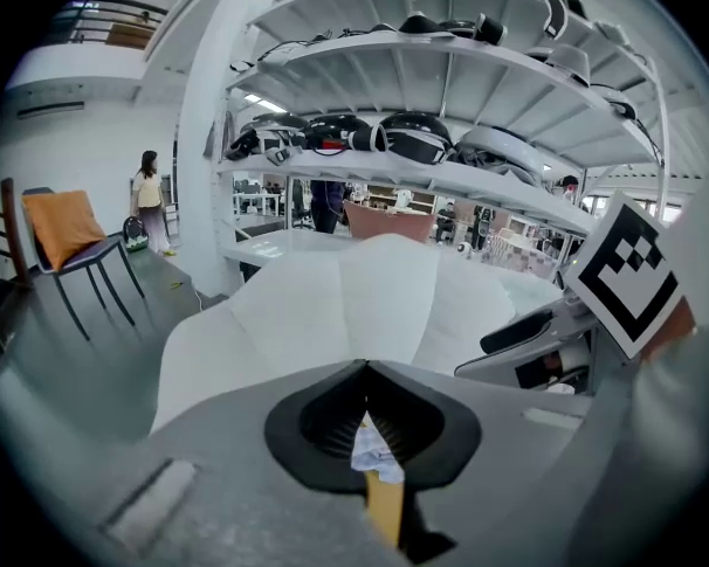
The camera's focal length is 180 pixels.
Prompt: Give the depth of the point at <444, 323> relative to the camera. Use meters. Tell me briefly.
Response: From the viewpoint of this photo, the point at <444, 323> is 0.362 meters away.

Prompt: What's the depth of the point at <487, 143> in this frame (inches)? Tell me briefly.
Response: From where the picture was taken, the point at <487, 143> is about 13.8 inches away.

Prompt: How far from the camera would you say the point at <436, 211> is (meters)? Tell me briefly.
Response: The camera is separated from the point at <436, 211> by 4.102 meters.

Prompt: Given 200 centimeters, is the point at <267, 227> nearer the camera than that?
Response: yep

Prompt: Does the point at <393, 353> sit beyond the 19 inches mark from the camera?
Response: nope

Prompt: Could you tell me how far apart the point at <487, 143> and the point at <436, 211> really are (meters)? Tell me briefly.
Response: The point at <436, 211> lies at a distance from the point at <487, 143> of about 4.396 meters.

